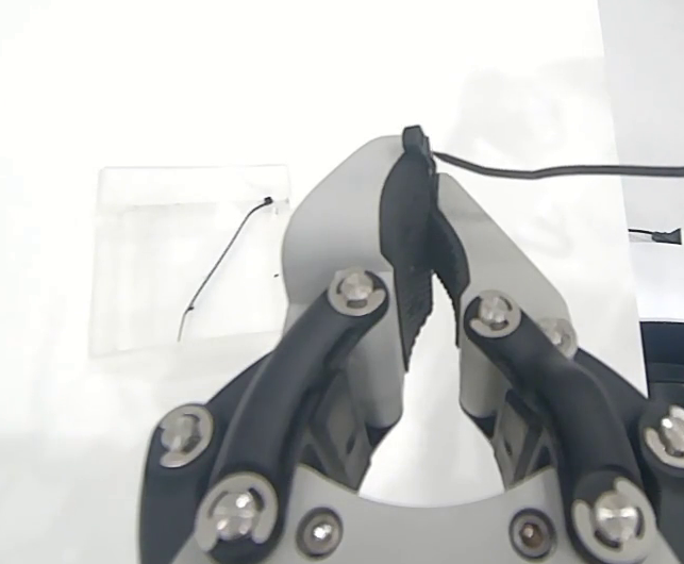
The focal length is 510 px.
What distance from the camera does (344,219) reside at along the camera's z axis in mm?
108

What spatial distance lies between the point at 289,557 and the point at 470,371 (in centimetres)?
4.3

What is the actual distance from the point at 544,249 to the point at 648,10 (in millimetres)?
1715

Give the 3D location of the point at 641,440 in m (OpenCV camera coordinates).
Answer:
(0.043, 0.023, 0.073)

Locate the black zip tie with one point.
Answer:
(524, 173)

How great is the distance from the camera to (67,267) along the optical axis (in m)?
0.29

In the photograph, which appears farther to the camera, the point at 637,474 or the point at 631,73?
the point at 631,73

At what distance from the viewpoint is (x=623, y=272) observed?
359 mm

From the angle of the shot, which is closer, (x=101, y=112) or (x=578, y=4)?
(x=101, y=112)

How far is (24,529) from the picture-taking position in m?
0.25

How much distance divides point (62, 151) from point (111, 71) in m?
0.06

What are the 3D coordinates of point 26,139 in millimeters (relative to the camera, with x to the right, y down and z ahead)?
(-177, -79, 299)

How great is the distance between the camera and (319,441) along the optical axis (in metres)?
0.09

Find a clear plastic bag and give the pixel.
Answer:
(159, 308)

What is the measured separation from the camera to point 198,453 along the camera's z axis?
82 millimetres

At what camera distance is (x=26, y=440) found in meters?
0.26

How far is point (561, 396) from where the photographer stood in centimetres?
7.6

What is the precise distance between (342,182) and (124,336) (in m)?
0.21

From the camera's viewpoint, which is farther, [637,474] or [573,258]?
[573,258]
